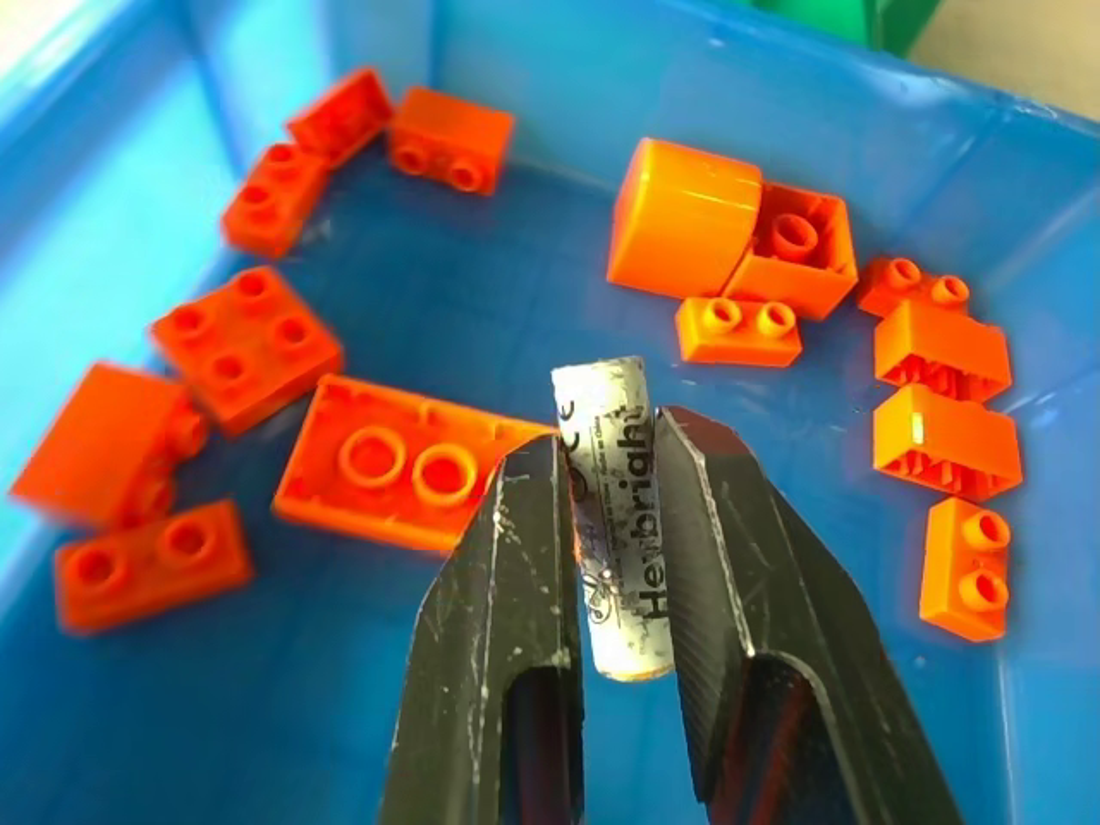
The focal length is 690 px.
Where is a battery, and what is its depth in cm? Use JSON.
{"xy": [617, 518], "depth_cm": 10.1}
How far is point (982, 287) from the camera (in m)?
0.197
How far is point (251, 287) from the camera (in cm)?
15.4
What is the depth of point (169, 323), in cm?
14.1
